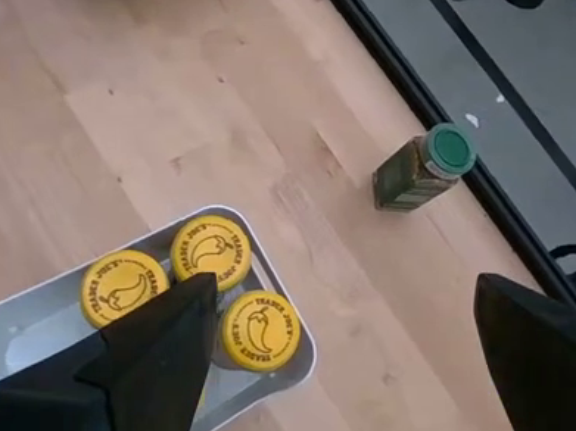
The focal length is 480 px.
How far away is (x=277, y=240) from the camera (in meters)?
0.432

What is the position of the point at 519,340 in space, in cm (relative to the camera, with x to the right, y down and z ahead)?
(4.2, 2.3, 8.6)

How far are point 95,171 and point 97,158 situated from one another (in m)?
0.012

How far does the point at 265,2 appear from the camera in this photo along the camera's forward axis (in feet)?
1.656

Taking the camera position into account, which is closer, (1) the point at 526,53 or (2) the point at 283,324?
(2) the point at 283,324

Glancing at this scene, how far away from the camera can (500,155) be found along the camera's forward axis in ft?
5.236

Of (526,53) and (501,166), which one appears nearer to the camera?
(501,166)

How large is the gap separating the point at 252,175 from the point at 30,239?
0.189 metres

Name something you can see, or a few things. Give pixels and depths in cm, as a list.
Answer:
- yellow-lidded jars (211, 247): 29.8 cm

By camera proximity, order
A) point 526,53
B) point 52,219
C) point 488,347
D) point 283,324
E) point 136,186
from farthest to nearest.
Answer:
point 526,53 → point 136,186 → point 52,219 → point 283,324 → point 488,347

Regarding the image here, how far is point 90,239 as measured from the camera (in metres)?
0.390

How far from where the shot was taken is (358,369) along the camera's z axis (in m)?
0.417

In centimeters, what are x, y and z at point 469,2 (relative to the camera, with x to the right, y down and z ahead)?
(69.0, -81.2, 178.0)

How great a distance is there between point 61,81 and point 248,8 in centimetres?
20.1

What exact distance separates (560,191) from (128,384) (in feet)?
6.022

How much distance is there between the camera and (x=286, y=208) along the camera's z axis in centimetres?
44.3

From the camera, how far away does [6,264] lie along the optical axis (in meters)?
0.369

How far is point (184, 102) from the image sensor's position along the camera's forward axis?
0.447 meters
